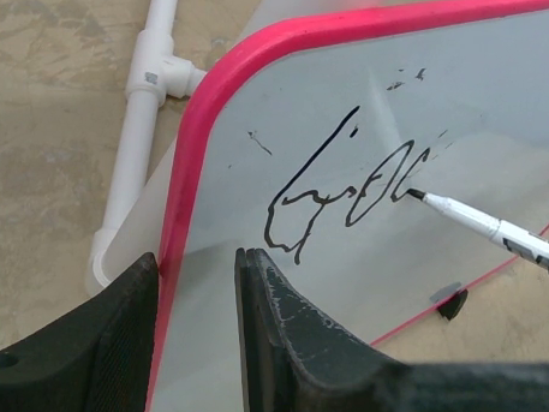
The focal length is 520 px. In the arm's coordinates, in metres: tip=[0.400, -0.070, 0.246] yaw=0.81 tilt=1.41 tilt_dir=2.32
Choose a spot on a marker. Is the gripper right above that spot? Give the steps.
Marker: pixel (499, 230)
Spot straight below the gripper: (205, 258)
Error right in the picture ≈ 0.118 m
Error up in the picture ≈ 0.028 m
Picture right, in the arm's axes = (cos(yaw), sin(yaw)) = (cos(0.81), sin(0.81)) = (0.689, 0.724)
Picture up, in the arm's axes = (-sin(yaw), cos(yaw)) = (-0.724, 0.689)
Move = error right * picture right + error up * picture up = 0.118 * (0.689, 0.724) + 0.028 * (-0.724, 0.689) = (0.061, 0.105) m
Target = tip + move = (0.400, -0.070) + (0.061, 0.105) = (0.461, 0.035) m
Distance to move = sqrt(0.061^2 + 0.105^2) = 0.121 m
Lined up (within 0.02 m)? 0.121 >= 0.02, so no
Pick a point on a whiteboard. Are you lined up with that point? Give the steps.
Whiteboard: pixel (473, 97)
Spot straight below the gripper: (205, 258)
Error right in the picture ≈ 0.083 m
Error up in the picture ≈ 0.057 m
Picture right, in the arm's axes = (cos(yaw), sin(yaw)) = (cos(0.81), sin(0.81)) = (0.689, 0.724)
Picture up, in the arm's axes = (-sin(yaw), cos(yaw)) = (-0.724, 0.689)
Move = error right * picture right + error up * picture up = 0.083 * (0.689, 0.724) + 0.057 * (-0.724, 0.689) = (0.016, 0.099) m
Target = tip + move = (0.400, -0.070) + (0.016, 0.099) = (0.416, 0.029) m
Distance to move = sqrt(0.016^2 + 0.099^2) = 0.100 m
Lined up (within 0.02 m)? 0.100 >= 0.02, so no
